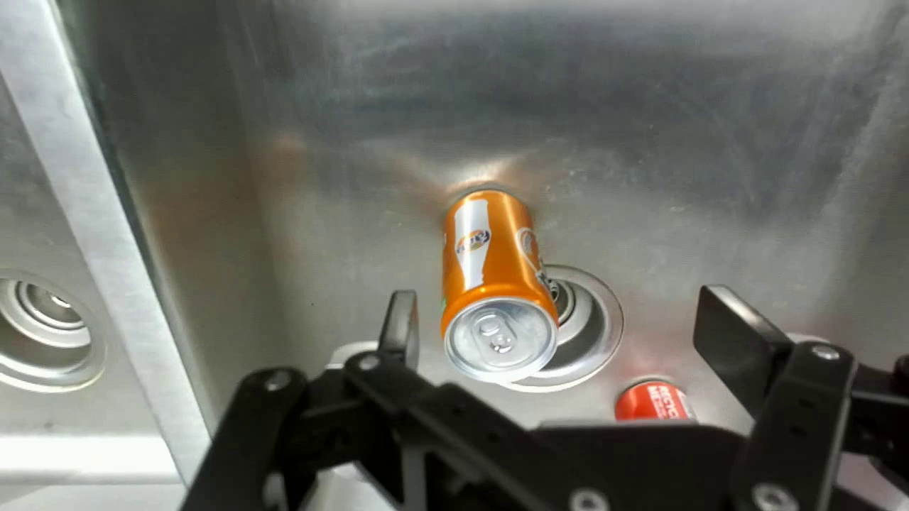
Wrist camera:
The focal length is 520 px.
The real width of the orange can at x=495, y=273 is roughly 2.1 inches.
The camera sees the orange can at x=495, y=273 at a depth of 9.6 inches.
